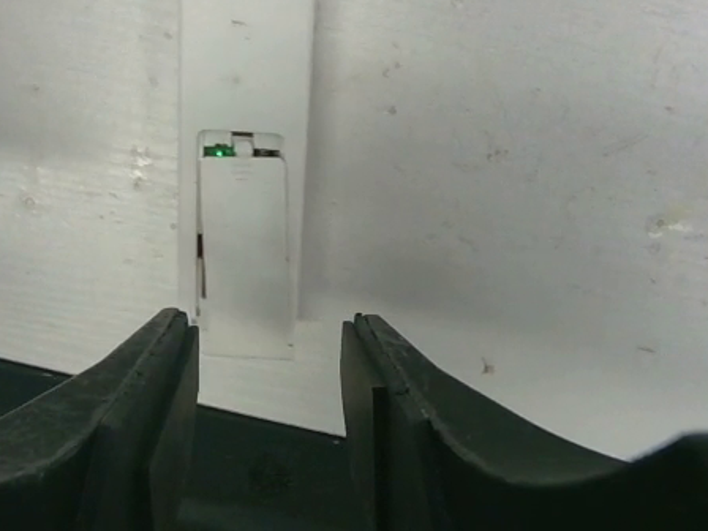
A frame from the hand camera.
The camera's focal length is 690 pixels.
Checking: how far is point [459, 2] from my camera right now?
~7.6 in.
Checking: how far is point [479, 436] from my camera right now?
~3.3 in.
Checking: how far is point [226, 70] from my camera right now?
~7.0 in.
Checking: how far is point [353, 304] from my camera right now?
~8.8 in.
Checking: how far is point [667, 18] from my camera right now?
~7.7 in.
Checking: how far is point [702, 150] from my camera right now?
~8.2 in.
